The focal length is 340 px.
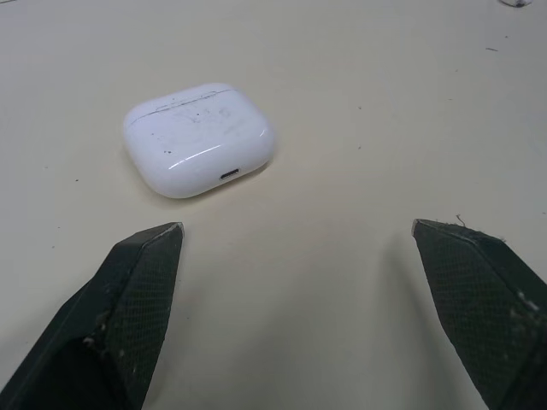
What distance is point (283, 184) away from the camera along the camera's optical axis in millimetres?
133

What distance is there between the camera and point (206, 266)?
0.356ft

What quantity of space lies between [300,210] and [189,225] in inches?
1.59

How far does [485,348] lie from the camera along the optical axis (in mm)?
68

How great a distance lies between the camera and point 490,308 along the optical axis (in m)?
0.065

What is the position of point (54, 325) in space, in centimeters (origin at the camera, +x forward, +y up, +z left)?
(5.8, -2.0, 3.8)

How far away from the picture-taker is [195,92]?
5.21 inches

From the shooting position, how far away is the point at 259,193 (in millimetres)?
129

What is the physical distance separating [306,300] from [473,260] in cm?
5.0

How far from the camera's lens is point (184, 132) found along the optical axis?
0.384 ft

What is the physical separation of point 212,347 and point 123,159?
8.5 centimetres

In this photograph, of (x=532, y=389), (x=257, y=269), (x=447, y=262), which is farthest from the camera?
(x=257, y=269)

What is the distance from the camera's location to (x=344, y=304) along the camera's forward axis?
10.6 cm

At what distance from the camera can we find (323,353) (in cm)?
9.7

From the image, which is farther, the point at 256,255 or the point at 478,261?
the point at 256,255

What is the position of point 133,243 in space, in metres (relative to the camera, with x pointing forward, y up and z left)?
(0.076, -0.008, 0.032)

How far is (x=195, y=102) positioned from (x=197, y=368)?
0.092 m

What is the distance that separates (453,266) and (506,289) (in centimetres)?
1.8

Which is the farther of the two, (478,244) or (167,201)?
(167,201)

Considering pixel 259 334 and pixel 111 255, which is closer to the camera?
pixel 111 255

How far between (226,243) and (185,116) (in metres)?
0.048

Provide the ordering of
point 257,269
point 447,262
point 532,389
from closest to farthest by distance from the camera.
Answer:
point 532,389 → point 447,262 → point 257,269

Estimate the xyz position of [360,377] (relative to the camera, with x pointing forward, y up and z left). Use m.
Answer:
(0.093, -0.047, -0.024)
